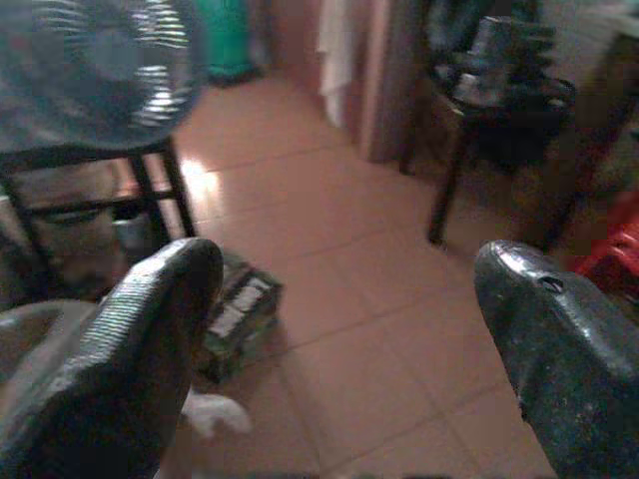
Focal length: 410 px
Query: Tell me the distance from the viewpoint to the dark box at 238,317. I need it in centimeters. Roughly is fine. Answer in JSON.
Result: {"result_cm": 83}
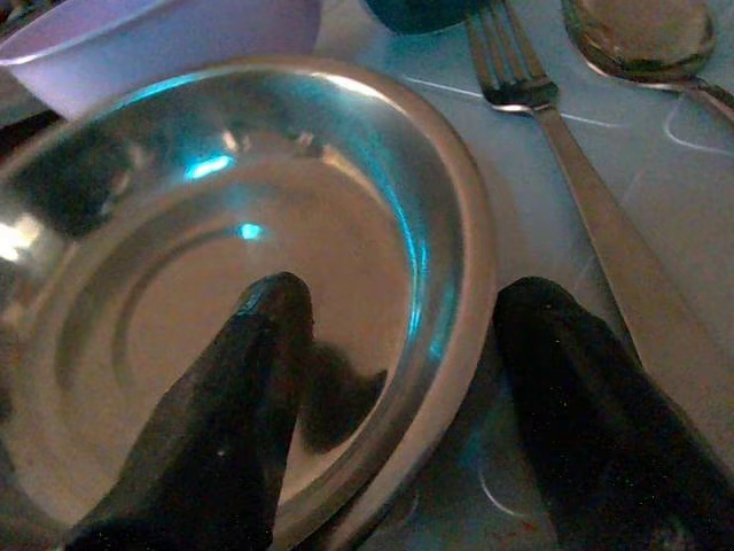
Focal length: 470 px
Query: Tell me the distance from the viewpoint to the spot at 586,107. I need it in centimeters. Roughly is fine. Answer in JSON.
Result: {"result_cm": 13}
